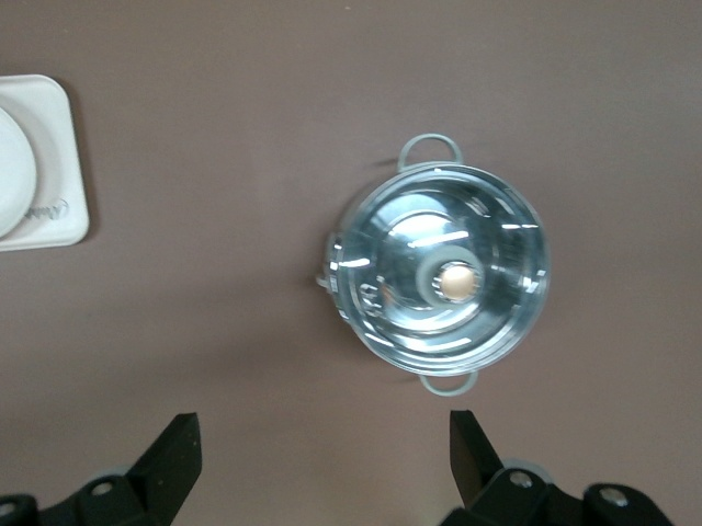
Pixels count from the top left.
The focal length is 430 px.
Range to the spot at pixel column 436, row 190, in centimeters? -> ~50.6 centimeters
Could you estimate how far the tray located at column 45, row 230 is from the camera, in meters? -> ~0.575 meters
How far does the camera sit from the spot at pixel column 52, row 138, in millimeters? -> ~563 millimeters
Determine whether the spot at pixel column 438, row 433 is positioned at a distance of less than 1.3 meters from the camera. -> yes
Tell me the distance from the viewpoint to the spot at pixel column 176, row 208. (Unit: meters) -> ~0.576 meters
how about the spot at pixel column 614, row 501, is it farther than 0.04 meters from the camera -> yes
